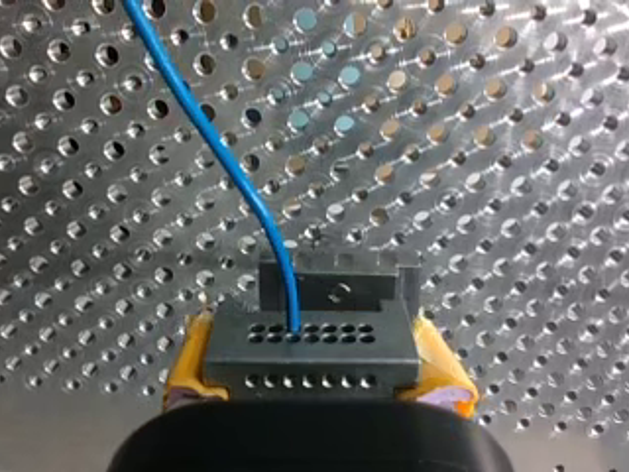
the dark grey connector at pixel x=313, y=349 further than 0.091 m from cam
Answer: Yes
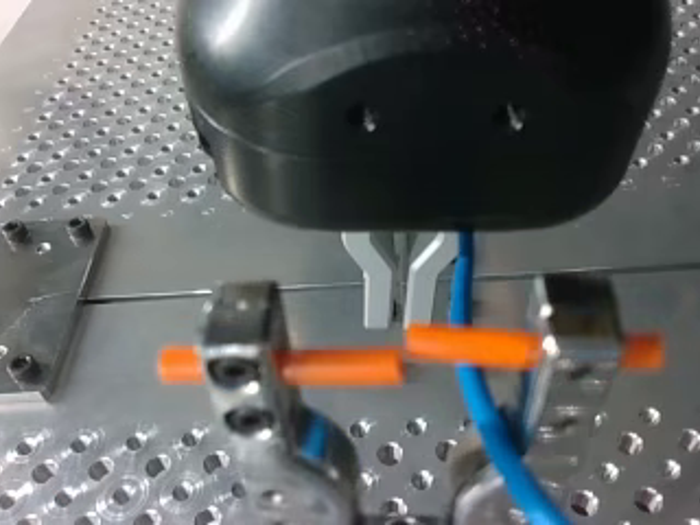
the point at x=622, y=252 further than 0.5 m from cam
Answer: No
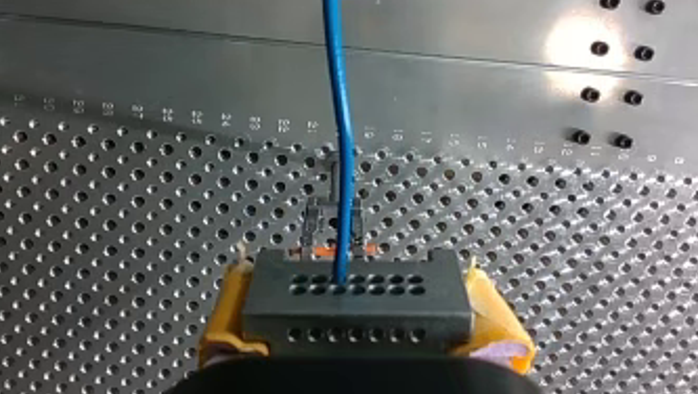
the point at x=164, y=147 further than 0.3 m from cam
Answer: Yes
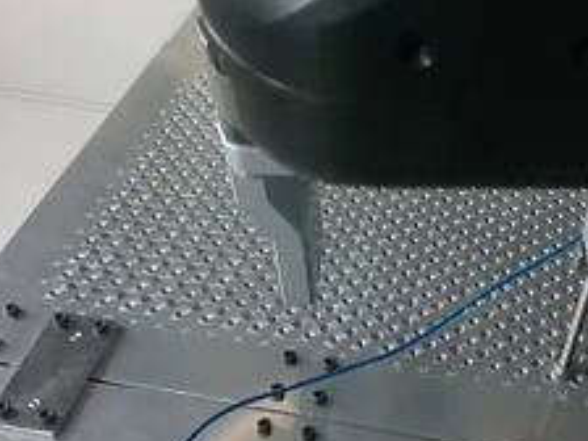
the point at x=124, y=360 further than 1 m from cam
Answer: No
